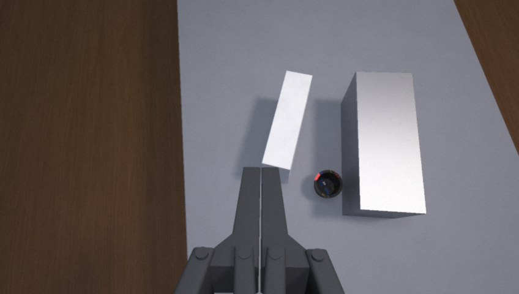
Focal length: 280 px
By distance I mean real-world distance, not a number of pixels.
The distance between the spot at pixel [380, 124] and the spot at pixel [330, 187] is 14 cm.
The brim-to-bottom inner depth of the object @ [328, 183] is 3 cm.
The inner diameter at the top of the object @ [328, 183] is 4 cm.
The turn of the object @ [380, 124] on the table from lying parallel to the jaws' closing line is 87°.
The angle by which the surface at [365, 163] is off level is 0°.
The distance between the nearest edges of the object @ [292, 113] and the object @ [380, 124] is 7 cm.
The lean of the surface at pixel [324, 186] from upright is 90°.
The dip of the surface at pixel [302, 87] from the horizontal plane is 0°.
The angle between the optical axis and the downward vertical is 18°.
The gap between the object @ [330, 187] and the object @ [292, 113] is 4 cm.
